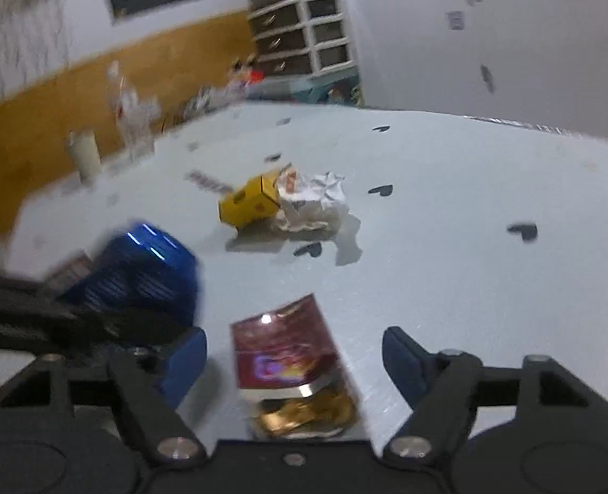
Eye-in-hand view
<question>At what distance from the camera does the surface at x=538, y=336 appear, in m? Roughly is fine.</question>
<answer>0.20 meters</answer>
<question>At what distance from the camera does the surface at x=258, y=186 appear, in m? Roughly is fine.</question>
<answer>0.36 meters</answer>
<question>At what distance from the camera does the surface at x=26, y=32 appear, in m? Roughly is fine.</question>
<answer>1.11 meters</answer>
<question>At what distance from the camera does the surface at x=439, y=137 appear, in m? Roughly is fine.</question>
<answer>0.50 meters</answer>
<question>At what distance from the camera does the surface at x=242, y=43 appear, in m? Roughly is fine.</question>
<answer>1.64 meters</answer>
<question>At what distance from the camera does the surface at x=254, y=247 appear, in m? Roughly is fine.</question>
<answer>0.37 meters</answer>
<question>For this image, determine the depth of the surface at x=213, y=195. Answer in m. Roughly is fine.</question>
<answer>0.52 meters</answer>
<question>How far is the surface at x=26, y=32 located from the surface at x=258, y=186, in m? Roughly is fine.</question>
<answer>1.52 meters</answer>
